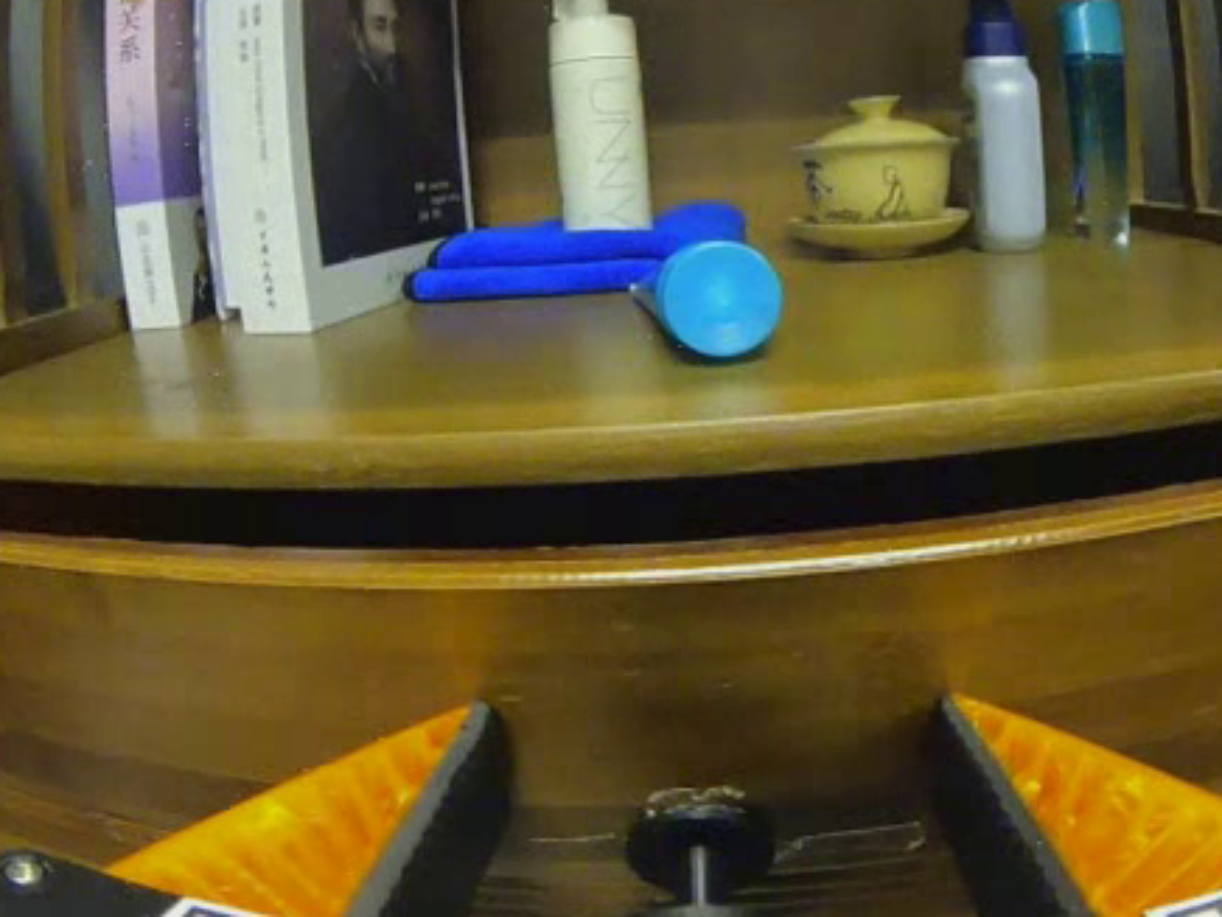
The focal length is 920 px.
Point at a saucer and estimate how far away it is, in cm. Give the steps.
Position in the image: (909, 234)
Edges: (798, 240), (963, 228)
Size in the image = √((963 − 798)² + (240 − 228)²) = 165 px
Real size ≈ 7.6 cm
Depth = focal length × real size / size in the image = 920 × 7.6 / 165 = 42.4 cm
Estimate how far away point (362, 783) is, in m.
0.113
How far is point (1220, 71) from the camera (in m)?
0.369
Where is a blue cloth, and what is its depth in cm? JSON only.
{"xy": [533, 248], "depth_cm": 38.5}
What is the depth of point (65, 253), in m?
0.325
